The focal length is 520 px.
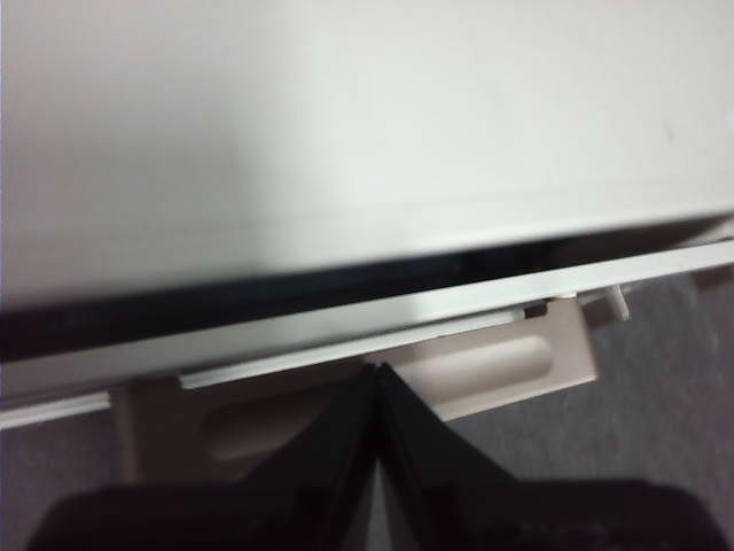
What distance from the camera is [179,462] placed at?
0.147 meters

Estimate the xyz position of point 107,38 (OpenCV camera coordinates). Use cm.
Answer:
(-6.6, -5.8, 12.8)

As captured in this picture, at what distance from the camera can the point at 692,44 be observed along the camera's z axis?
176 mm

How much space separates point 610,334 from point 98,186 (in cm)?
36.2

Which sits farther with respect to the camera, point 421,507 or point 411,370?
point 411,370

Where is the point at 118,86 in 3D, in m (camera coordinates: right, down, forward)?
(-0.062, -0.046, 0.126)

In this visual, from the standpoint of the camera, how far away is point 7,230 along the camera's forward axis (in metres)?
0.114

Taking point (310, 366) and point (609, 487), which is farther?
point (310, 366)

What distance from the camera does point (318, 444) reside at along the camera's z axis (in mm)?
90

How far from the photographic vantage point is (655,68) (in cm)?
16.9

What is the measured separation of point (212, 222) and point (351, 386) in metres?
0.051

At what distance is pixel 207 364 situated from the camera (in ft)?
0.354

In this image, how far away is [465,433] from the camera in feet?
1.084

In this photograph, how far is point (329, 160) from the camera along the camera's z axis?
13.5 centimetres

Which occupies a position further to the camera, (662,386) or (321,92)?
(662,386)

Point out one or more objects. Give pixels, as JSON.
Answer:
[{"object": "tan handle", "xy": [482, 366]}]

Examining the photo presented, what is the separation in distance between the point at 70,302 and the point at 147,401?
1.77 inches

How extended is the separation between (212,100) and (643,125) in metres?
0.128
